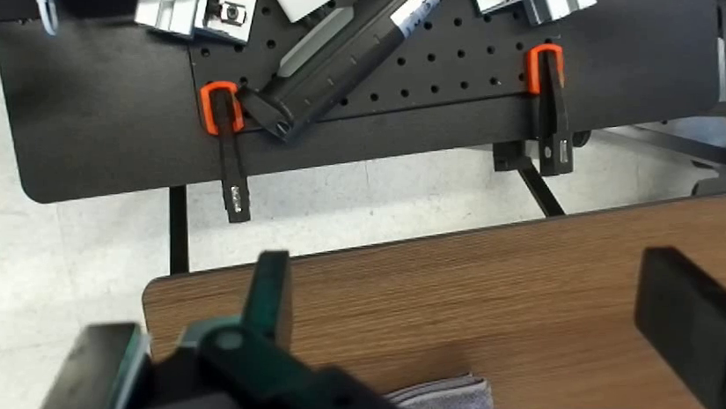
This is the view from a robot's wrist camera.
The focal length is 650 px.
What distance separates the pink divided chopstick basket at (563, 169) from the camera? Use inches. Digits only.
Not in view.
Work out which of the surface at (424, 288) and the black perforated bench at (94, 112) is closer to the camera.
black perforated bench at (94, 112)
What's the camera's distance to the surface at (348, 140)? Use inches. Digits only.
23.7
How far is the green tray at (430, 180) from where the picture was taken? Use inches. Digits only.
No green tray in view.
distance from camera to the tabletop at (545, 280)? Use inches. Digits only.
28.0
